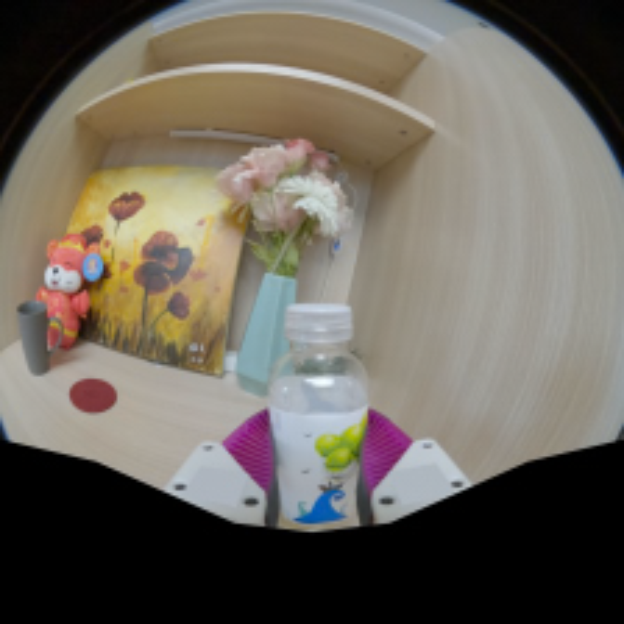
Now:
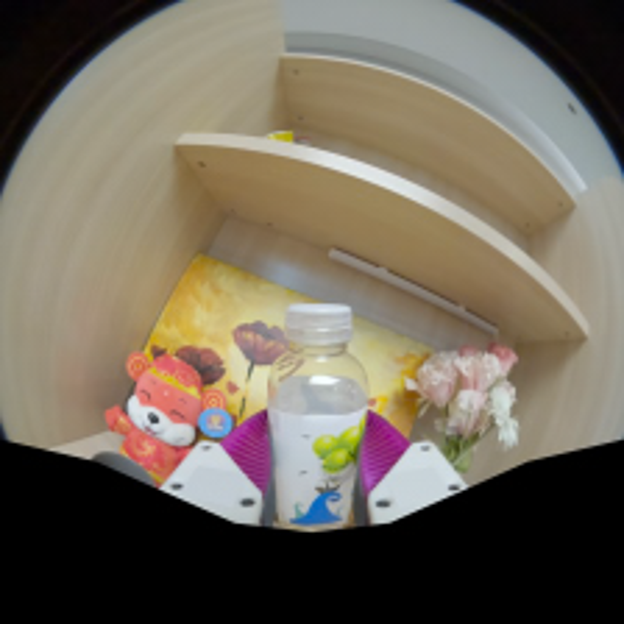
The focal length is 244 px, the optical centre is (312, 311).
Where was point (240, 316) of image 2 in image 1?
[113, 195]
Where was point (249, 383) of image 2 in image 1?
[116, 236]
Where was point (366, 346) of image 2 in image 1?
[195, 183]
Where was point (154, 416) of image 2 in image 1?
[55, 269]
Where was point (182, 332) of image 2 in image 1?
[81, 223]
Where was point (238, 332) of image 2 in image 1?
[111, 206]
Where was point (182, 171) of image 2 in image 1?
[78, 126]
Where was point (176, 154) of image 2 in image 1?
[76, 119]
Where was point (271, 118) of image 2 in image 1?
[142, 71]
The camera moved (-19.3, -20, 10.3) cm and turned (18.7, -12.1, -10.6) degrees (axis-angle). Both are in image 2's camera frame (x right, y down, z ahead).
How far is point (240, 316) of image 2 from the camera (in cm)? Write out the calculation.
Same point in image 1: (113, 195)
Lens distortion: too large to triangulate
Depth ≈ 40.7 cm
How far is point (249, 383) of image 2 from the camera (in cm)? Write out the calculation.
Same point in image 1: (116, 236)
Lens distortion: too large to triangulate
Depth ≈ 37.1 cm
